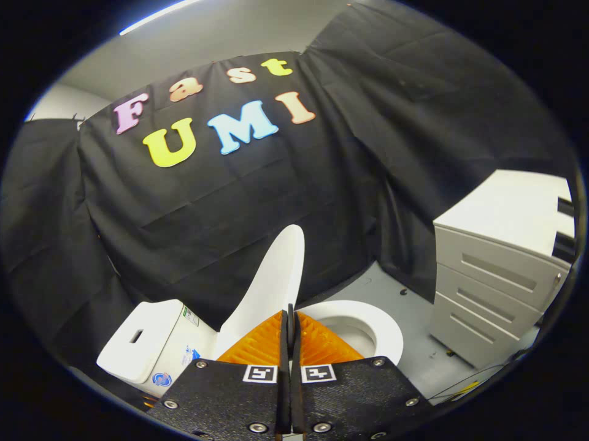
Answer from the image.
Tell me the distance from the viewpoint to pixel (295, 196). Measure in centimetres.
117.3 centimetres
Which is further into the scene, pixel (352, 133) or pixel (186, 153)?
pixel (352, 133)
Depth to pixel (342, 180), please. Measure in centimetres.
127.0 centimetres
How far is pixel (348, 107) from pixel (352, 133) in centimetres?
20.8 centimetres
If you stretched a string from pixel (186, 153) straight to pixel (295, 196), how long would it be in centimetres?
72.2 centimetres
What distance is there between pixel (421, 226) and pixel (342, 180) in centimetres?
60.1 centimetres
